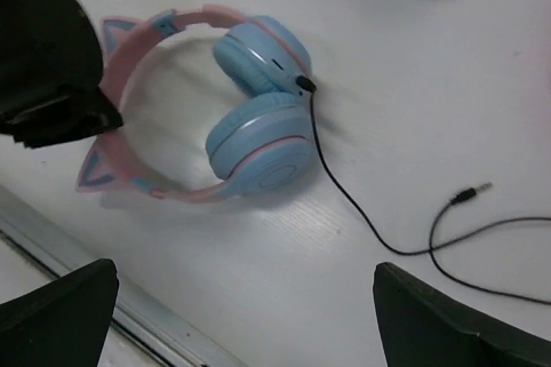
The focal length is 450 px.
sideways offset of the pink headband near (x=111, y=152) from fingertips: 4.9 inches to the left.
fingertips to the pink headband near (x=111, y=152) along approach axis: 8.3 inches.
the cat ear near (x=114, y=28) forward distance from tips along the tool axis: 12.5 inches.
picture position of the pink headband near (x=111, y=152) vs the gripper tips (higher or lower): Higher.
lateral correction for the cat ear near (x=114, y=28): Left.
